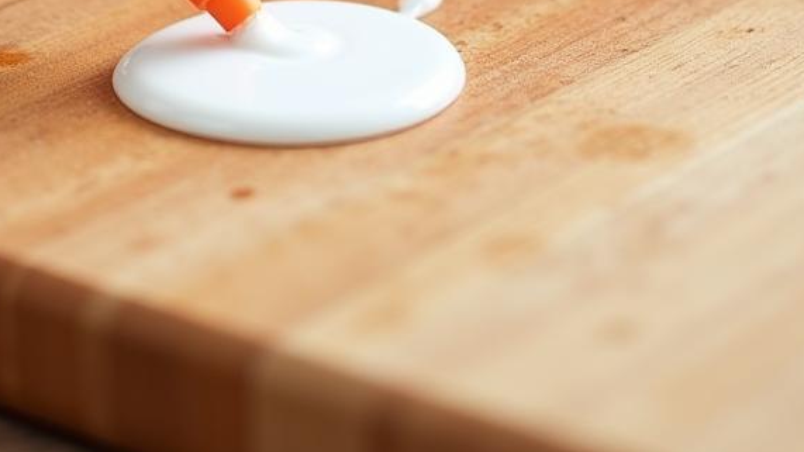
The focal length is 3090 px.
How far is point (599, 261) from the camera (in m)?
0.39
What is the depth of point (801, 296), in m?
0.39
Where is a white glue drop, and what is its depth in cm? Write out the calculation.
Pixel: (296, 73)
Opposite edges: (114, 86), (461, 62)
Size in pixels = √((461 − 114)² + (86 − 62)²) = 348 px
True size ≈ 4.9 cm
Distance from the camera = focal length × true size / size in pixels = 3090 × 4.9 / 348 = 43.5 cm
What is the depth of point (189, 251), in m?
0.40
